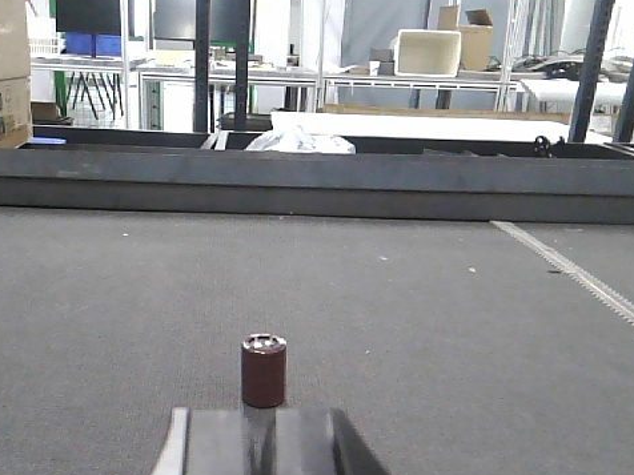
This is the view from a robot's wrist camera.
At what distance from the camera does the pale strip appear, in millimeters?
Answer:
Approximately 673 mm.
Along whichever side is longest, how long is the cylindrical capacitor, in millimeters?
Answer:
I'd guess 49 mm.
Quick one: is the cylindrical capacitor under 40 mm wide? Return a boolean.
Answer:
True
The cylindrical capacitor and the pale strip: distance, in millimeters?
Answer:
That's roughly 419 mm.
